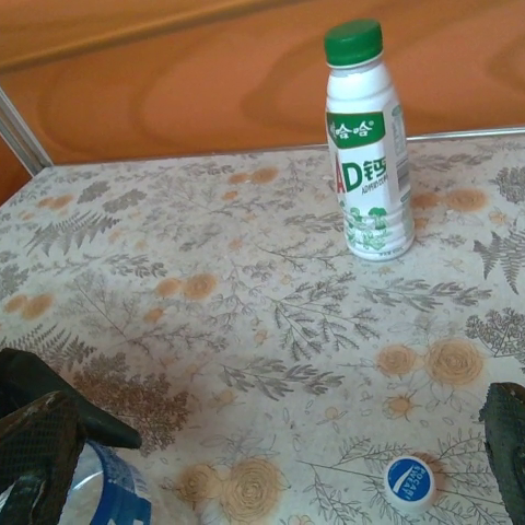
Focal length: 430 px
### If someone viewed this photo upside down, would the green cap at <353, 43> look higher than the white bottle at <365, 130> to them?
no

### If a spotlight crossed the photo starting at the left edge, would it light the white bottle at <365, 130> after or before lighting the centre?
after

